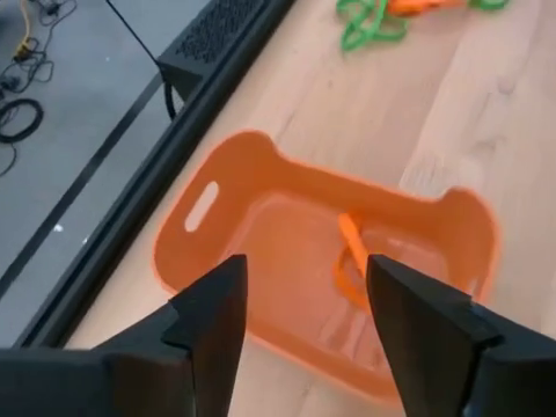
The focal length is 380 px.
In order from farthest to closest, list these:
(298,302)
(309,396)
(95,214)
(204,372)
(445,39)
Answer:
(95,214) → (445,39) → (298,302) → (309,396) → (204,372)

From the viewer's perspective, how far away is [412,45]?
0.299 metres

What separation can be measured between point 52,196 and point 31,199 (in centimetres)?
10.6

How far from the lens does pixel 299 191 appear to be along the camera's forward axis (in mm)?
242

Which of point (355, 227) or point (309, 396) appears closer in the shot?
point (309, 396)

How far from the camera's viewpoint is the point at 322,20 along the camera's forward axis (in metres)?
0.340

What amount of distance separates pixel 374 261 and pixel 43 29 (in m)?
2.778

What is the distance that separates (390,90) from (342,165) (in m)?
0.074

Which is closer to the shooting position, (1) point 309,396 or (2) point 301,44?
(1) point 309,396

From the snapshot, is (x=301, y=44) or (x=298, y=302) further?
(x=301, y=44)

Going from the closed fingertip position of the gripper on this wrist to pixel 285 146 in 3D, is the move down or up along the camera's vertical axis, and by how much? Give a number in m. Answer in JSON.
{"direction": "up", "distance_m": 0.066}

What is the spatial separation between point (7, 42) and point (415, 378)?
2.932m

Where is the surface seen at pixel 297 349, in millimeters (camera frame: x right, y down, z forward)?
(9, 68, 180)

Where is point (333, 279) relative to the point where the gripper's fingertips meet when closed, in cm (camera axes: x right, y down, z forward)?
(2.3, 2.2, 11.1)

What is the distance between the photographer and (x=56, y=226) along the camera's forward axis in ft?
4.695

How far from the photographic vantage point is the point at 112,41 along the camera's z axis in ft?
6.471

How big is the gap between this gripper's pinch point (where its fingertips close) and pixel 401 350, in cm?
3.3

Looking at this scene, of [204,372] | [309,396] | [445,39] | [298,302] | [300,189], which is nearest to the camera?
[204,372]

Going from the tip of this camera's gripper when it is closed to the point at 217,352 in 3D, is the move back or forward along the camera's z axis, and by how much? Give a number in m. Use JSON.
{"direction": "back", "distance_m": 0.039}

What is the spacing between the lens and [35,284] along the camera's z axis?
4.342 feet

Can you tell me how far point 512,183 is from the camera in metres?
0.226

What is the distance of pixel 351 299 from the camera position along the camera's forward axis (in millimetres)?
211

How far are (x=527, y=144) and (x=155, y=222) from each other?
0.838ft

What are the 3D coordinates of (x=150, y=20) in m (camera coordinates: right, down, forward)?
(-0.682, -1.002, 1.990)

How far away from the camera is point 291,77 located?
31.5 cm

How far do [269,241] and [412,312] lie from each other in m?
0.166

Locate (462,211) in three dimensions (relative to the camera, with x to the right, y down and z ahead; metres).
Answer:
(0.087, 0.001, 0.177)
